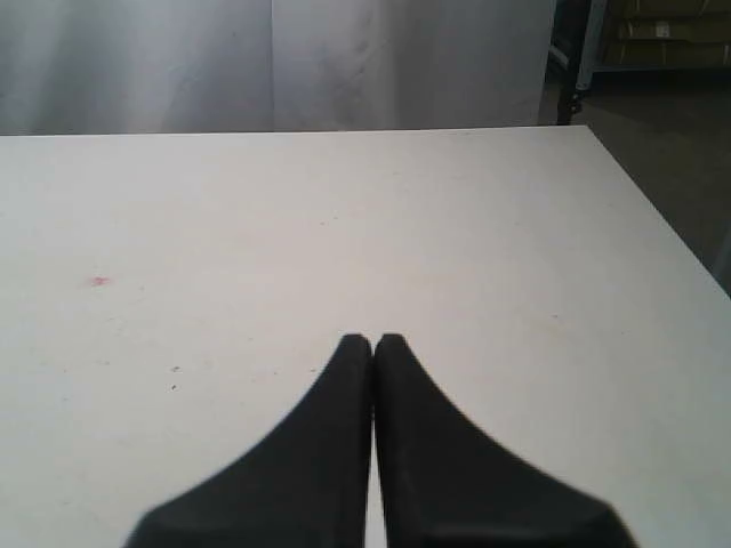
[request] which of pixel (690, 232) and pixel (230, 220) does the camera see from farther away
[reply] pixel (690, 232)
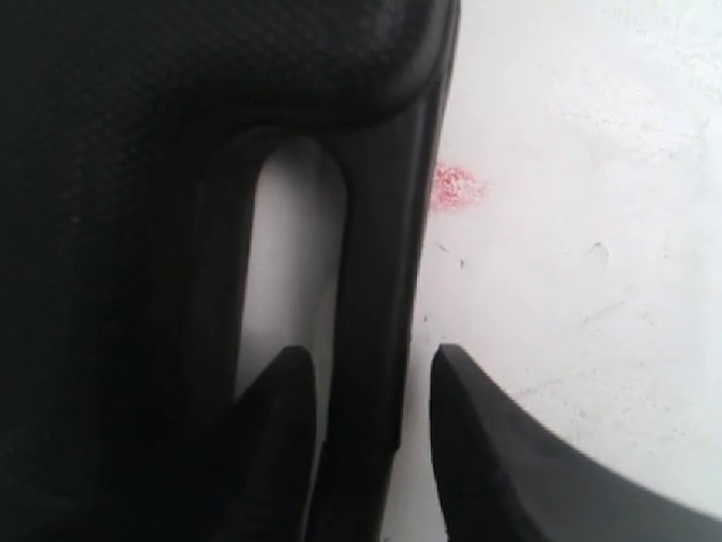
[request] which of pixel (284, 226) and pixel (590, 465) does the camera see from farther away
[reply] pixel (284, 226)
